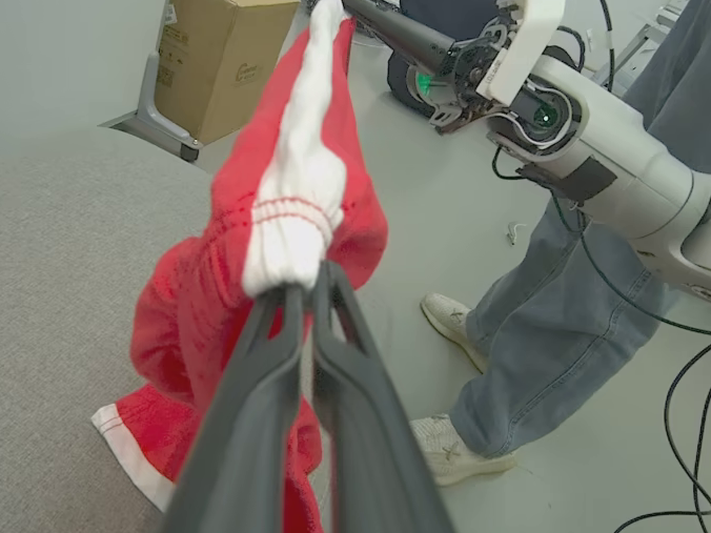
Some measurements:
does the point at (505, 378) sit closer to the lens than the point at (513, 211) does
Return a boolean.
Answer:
true
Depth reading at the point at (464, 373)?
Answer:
approx. 1141 millimetres
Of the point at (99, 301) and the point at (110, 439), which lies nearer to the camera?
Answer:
the point at (110, 439)
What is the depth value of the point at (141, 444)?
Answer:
approx. 353 millimetres
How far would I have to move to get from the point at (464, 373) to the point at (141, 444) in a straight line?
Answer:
approx. 882 millimetres
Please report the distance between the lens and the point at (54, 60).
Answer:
approx. 853 millimetres
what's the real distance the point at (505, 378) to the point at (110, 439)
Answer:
approx. 653 millimetres
